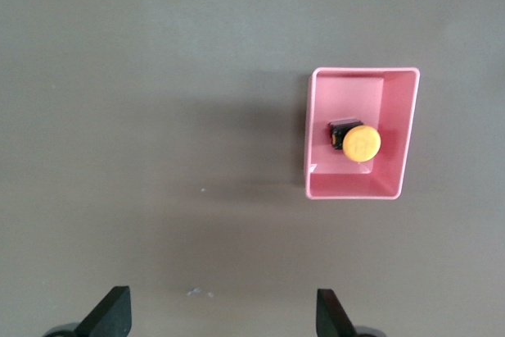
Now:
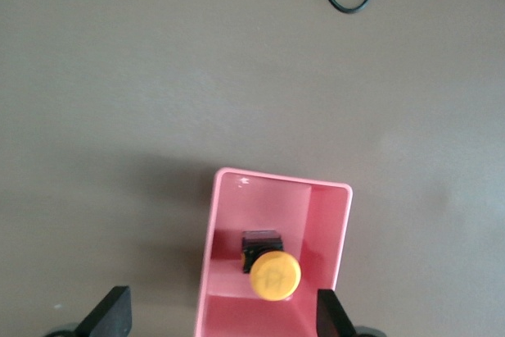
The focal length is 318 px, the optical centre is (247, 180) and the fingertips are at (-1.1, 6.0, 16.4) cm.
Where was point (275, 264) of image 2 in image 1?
[361, 134]
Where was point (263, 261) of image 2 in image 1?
[351, 133]
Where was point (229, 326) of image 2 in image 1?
[329, 188]
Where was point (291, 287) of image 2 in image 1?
[374, 151]
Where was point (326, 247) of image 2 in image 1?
[398, 123]
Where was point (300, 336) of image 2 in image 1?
[381, 191]
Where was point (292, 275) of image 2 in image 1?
[374, 141]
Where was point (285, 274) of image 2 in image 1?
[368, 141]
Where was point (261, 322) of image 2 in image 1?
[351, 185]
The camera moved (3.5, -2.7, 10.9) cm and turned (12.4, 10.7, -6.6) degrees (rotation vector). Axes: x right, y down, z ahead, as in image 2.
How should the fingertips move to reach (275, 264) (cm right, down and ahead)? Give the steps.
In image 1: (361, 134)
Lens distortion: small
Without the rotation = (361, 134) rotated by (-12.4, -10.7, 6.6) degrees = (297, 213)
Shift in y = 213 - 264 = -51 px
Pixels from centre = 213 - 180 = 33 px
Depth = (focal length * move down - pixels from centre * move ahead) / shift = (318 * (-2.7) - 33 * 10.9) / (-51) = (-858.6 - 359.7) / (-51) = -1218.3 / (-51) = 23.9 cm
Right of the camera = (x - centre x) * depth / focal length = (275 - 247) * 23.9 / 318 = 2.1 cm
Down from the camera = (y - centre y) * depth / focal length = (264 - 180) * 23.9 / 318 = 6.3 cm
Offset = (right, down, depth) - fingertips = (2.1, 6.3, 23.9) - (-1.1, 6.0, 16.4) = (3.2, 0.3, 7.5) cm
Between the fingers? no
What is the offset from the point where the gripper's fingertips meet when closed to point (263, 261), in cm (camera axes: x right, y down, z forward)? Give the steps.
In image 1: (351, 133)
Lens distortion: small
Without the rotation = (351, 133) rotated by (-12.4, -10.7, 6.6) degrees = (289, 211)
Shift in y = 211 - 261 = -50 px
Pixels from centre = 211 - 180 = 31 px
Depth = (focal length * move down - pixels from centre * move ahead) / shift = (318 * (-2.7) - 31 * 10.9) / (-50) = (-858.6 - 337.9) / (-50) = -1196.5 / (-50) = 23.9 cm
Right of the camera = (x - centre x) * depth / focal length = (263 - 247) * 23.9 / 318 = 1.2 cm
Down from the camera = (y - centre y) * depth / focal length = (261 - 180) * 23.9 / 318 = 6.1 cm
Offset = (right, down, depth) - fingertips = (1.2, 6.1, 23.9) - (-1.1, 6.0, 16.4) = (2.3, 0.1, 7.5) cm
Between the fingers? no
